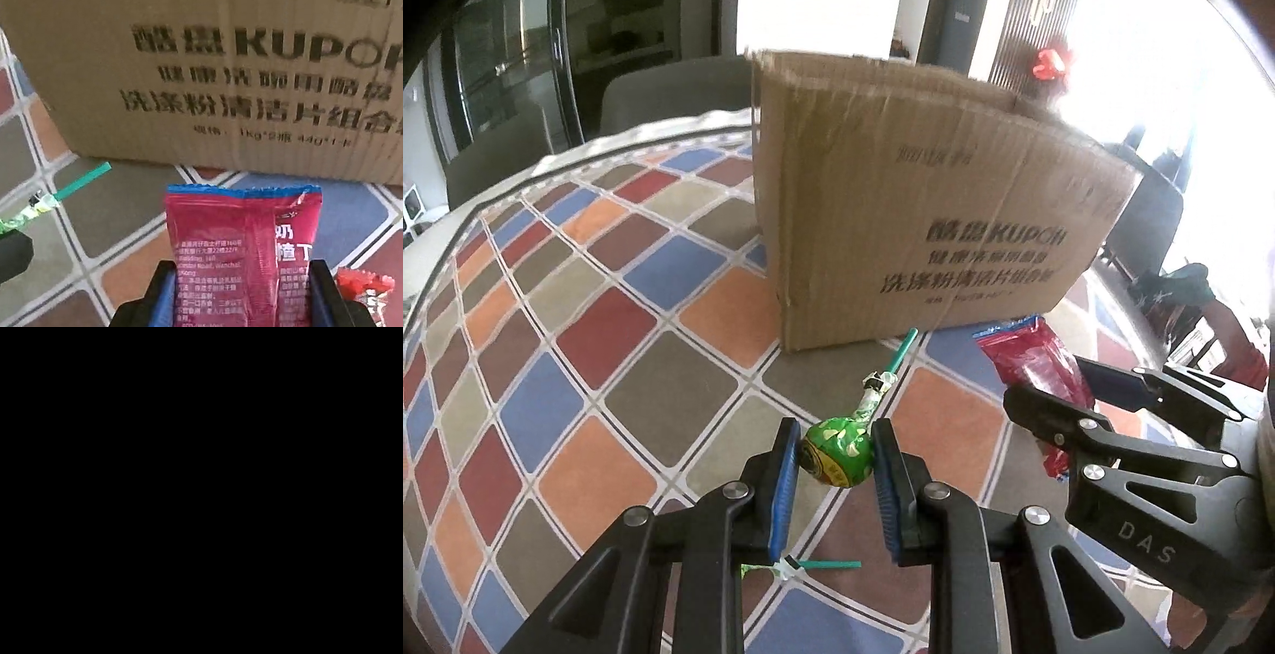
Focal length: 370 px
spatial distance the spot at pixel [294, 129] to the cardboard box @ [273, 26]: 2.1 inches
the spot at pixel [154, 249] camera depth: 7.3 inches
further back: the spot at pixel [394, 112] or the red packet @ [242, 298]: the spot at pixel [394, 112]
line length the red packet @ [242, 298] to the spot at pixel [37, 155]: 7.2 inches
